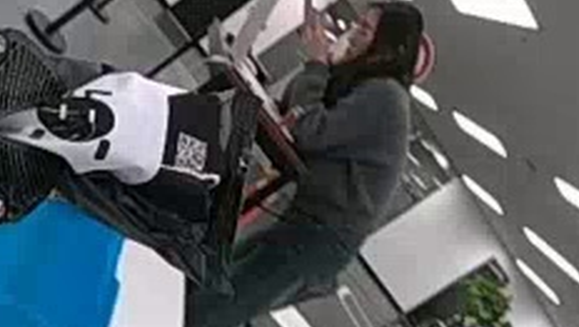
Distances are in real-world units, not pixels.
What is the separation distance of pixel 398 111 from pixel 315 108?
21.7cm

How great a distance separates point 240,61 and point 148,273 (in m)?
0.88

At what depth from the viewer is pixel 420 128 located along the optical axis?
777.6 centimetres

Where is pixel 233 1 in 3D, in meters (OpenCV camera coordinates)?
(-0.727, -2.078, 6.766)

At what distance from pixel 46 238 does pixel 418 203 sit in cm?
737.5

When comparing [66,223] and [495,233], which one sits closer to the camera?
[66,223]

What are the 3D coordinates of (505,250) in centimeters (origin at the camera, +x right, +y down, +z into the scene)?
(287.7, 116.1, 772.9)

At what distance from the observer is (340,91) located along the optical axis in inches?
60.06

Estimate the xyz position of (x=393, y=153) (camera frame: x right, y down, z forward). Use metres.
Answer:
(0.270, -0.029, 1.479)

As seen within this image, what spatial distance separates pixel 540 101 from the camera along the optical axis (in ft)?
15.09

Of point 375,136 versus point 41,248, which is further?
point 375,136

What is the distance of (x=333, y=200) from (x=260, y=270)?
0.951 ft

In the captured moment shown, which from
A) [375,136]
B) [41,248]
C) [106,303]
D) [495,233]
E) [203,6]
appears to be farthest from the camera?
[495,233]

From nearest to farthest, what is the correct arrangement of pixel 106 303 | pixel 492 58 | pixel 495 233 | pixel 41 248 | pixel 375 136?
pixel 106 303, pixel 41 248, pixel 375 136, pixel 492 58, pixel 495 233

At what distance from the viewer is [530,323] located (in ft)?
24.82

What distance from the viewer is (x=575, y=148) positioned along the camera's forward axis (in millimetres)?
4622

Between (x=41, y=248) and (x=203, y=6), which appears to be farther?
(x=203, y=6)

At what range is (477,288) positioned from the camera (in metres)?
7.62

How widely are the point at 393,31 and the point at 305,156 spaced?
0.42 metres

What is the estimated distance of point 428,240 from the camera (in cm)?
763.8

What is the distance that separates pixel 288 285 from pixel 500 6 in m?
3.33

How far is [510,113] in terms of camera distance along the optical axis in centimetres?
527.1

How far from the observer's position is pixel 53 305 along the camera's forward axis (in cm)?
45.8
